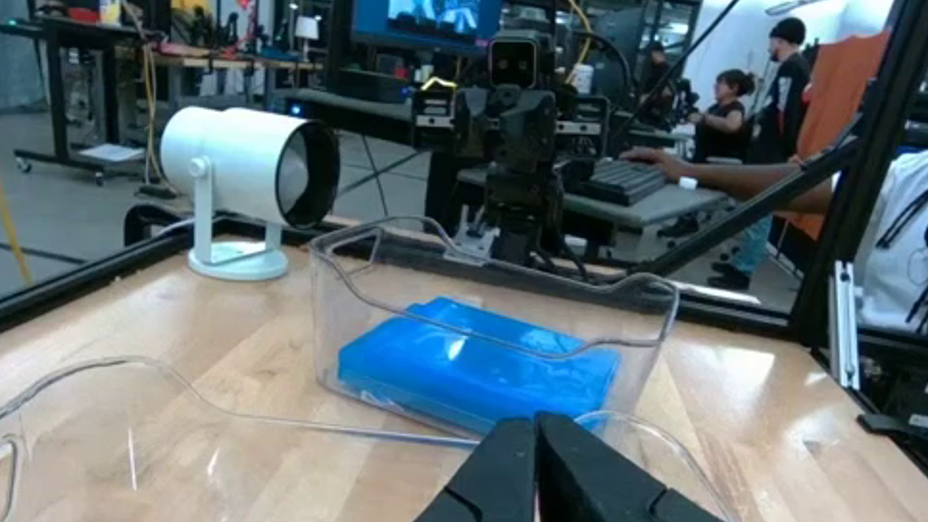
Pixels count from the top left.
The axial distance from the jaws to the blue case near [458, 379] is 0.310 m.
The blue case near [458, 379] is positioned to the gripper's left.
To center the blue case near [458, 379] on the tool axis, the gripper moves 0.020 m left and 0.137 m down.
